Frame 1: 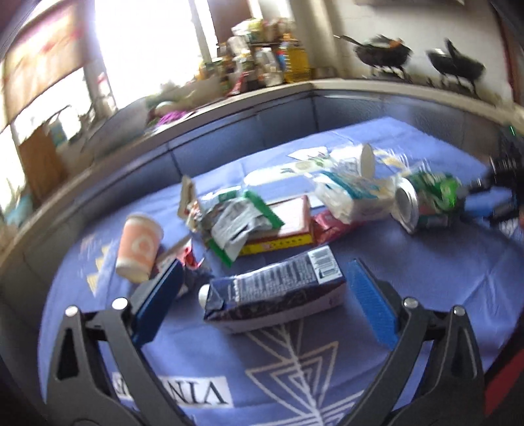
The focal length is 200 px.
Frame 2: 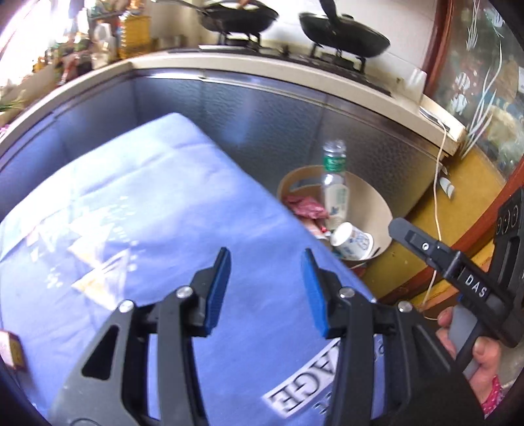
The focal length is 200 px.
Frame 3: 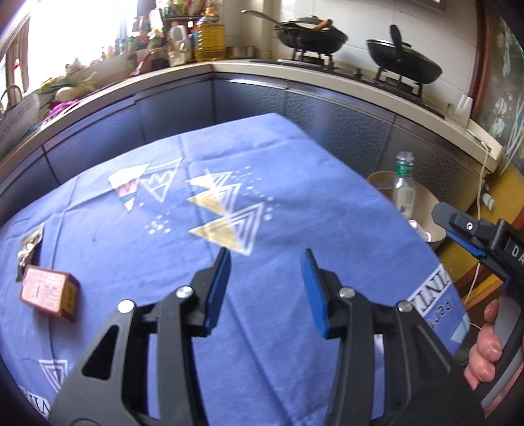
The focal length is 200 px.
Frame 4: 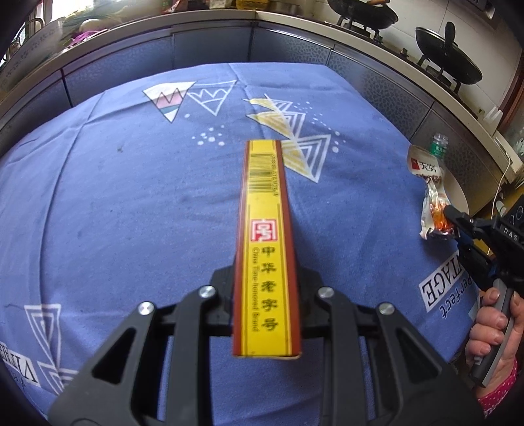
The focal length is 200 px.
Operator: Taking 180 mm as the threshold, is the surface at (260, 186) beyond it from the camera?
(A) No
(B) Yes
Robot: A
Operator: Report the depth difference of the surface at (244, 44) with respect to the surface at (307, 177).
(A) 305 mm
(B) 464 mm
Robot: B
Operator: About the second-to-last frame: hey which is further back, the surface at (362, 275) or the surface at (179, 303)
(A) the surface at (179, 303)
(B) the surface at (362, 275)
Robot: B
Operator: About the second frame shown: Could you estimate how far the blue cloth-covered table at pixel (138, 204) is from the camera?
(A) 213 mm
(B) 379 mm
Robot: A
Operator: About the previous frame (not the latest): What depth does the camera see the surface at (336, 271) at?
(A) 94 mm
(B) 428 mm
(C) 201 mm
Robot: C
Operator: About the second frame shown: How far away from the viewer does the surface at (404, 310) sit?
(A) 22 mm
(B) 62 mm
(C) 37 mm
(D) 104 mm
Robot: B
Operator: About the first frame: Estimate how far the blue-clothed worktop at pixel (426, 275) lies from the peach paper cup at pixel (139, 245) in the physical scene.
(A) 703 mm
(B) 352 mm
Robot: B
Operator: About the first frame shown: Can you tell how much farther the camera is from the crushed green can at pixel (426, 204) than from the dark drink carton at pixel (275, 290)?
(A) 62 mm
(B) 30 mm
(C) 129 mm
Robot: B
